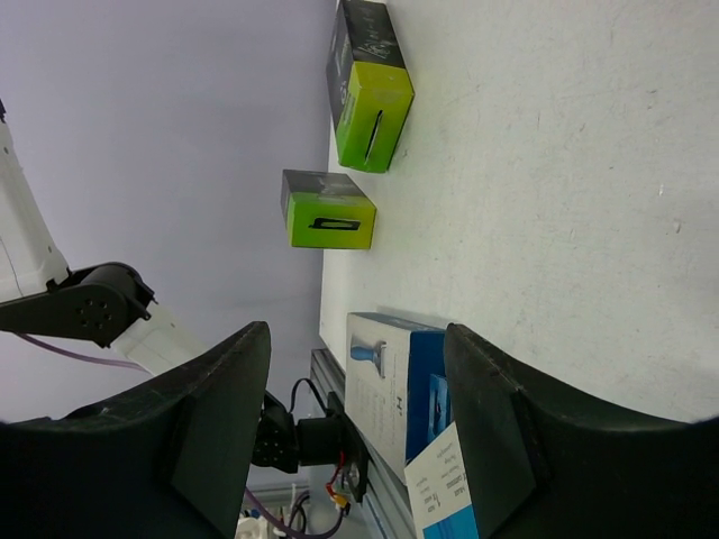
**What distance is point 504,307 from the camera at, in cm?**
26.6 cm

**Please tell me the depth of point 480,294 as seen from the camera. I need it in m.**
0.293 m

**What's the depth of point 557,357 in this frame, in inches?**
8.7 in

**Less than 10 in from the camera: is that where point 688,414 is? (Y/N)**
Y

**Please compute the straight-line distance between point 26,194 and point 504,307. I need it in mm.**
472 mm

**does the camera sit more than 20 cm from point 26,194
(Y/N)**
Y

